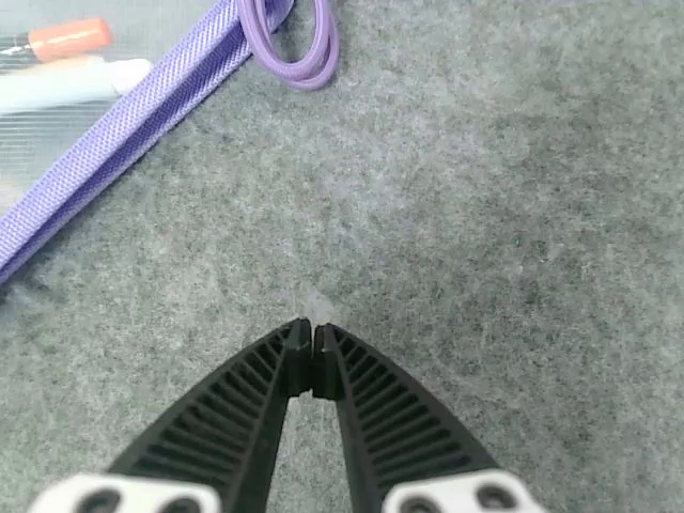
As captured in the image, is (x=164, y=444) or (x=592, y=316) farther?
(x=592, y=316)

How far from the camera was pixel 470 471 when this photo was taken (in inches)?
3.19

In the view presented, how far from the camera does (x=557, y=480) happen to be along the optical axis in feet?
0.494

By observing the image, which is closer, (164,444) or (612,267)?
(164,444)

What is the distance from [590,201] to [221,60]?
0.141 metres

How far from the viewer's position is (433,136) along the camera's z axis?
17.4cm

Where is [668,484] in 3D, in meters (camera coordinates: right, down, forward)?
(0.098, 0.071, 0.149)

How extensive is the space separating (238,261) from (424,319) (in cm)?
6.7

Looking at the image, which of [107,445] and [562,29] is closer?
[107,445]

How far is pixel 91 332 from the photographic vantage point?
0.165 m

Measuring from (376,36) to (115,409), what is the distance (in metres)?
0.160

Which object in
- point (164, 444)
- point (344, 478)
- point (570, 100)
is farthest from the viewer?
point (570, 100)

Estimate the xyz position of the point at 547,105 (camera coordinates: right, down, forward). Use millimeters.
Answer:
(70, -55, 174)

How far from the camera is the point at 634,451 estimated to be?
0.151 metres

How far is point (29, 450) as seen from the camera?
6.20 inches

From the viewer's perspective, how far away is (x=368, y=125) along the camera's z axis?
0.175m

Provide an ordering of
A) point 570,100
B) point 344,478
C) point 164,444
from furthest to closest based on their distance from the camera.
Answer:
point 570,100 → point 344,478 → point 164,444

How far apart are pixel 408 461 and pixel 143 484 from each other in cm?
4.2

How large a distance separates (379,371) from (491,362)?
0.062 m

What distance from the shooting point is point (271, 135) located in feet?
0.577

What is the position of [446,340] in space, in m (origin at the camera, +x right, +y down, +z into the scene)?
(0.031, 0.028, 0.160)

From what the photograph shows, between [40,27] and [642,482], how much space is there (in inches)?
10.58

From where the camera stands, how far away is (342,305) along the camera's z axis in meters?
0.164
